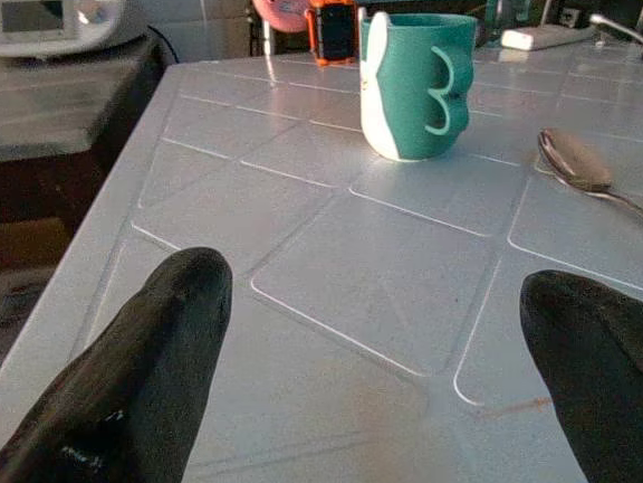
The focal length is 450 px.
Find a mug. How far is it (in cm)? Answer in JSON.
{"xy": [414, 55], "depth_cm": 28.0}
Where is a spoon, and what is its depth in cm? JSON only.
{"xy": [578, 164], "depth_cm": 29.6}
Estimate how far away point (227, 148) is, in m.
0.38
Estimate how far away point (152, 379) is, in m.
0.06
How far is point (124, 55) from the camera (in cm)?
76.6
